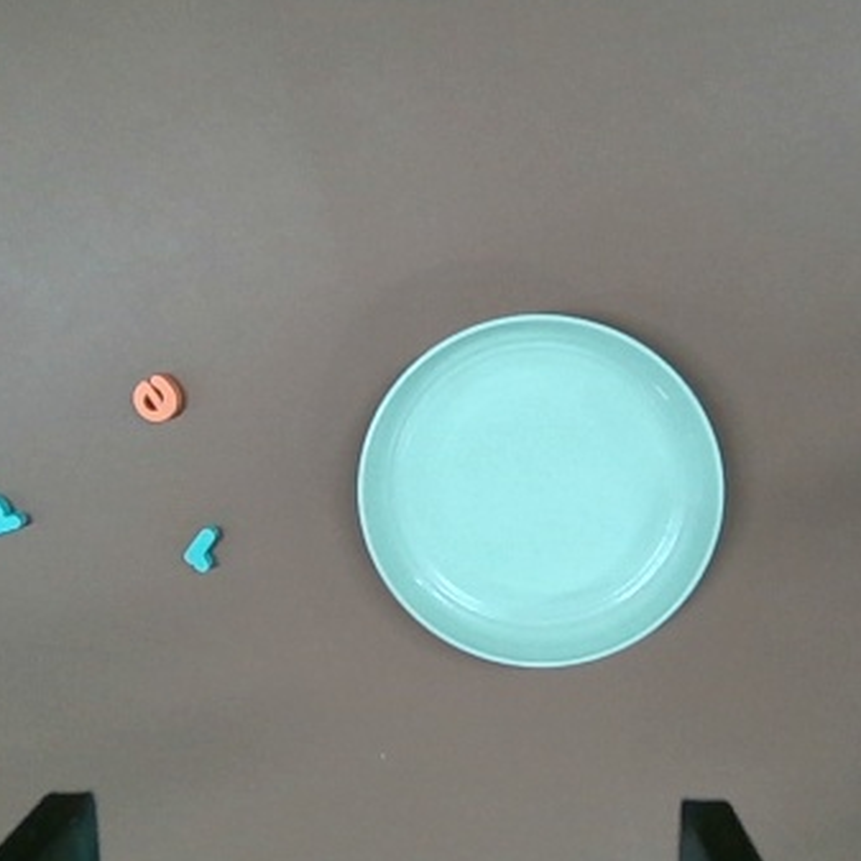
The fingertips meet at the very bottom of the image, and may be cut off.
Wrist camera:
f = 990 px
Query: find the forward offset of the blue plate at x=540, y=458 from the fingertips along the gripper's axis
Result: About 39.7 centimetres along the axis.
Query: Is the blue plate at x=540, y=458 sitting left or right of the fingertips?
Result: For the blue plate at x=540, y=458, it's right.
